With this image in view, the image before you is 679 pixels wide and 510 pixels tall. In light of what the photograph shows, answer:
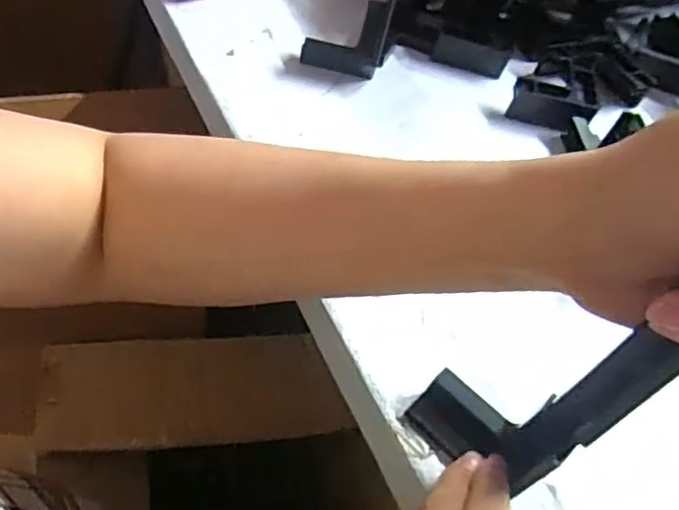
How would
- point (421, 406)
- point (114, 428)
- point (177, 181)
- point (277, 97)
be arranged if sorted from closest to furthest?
1. point (177, 181)
2. point (421, 406)
3. point (277, 97)
4. point (114, 428)

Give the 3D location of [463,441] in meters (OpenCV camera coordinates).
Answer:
(0.053, 0.082, 0.303)

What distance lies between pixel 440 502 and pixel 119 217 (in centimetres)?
18.3

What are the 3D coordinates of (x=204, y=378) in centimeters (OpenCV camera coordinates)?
(-15.9, 14.3, 73.2)

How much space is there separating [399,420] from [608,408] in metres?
0.099

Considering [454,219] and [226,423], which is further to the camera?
[226,423]

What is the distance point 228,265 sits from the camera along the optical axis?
10.64 inches

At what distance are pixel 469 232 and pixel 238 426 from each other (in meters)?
0.542

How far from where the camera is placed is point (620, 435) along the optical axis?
32.7 cm

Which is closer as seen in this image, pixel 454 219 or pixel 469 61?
pixel 454 219

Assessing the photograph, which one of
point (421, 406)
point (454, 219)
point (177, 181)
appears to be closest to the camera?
point (454, 219)

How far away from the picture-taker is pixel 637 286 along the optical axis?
8.48 inches

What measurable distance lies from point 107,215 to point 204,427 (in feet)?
1.519

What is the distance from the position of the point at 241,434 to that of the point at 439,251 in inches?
20.81

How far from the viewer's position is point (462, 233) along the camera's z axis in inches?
9.19

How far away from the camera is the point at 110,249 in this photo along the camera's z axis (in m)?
0.294

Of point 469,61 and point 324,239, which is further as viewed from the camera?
point 469,61

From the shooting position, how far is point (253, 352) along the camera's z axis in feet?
2.509

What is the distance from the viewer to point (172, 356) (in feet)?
2.413

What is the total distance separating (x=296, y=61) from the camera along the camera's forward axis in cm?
47.3

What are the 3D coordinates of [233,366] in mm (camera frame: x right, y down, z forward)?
(-127, 131, 750)

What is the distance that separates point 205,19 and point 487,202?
344 mm

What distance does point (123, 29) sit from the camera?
1088 millimetres
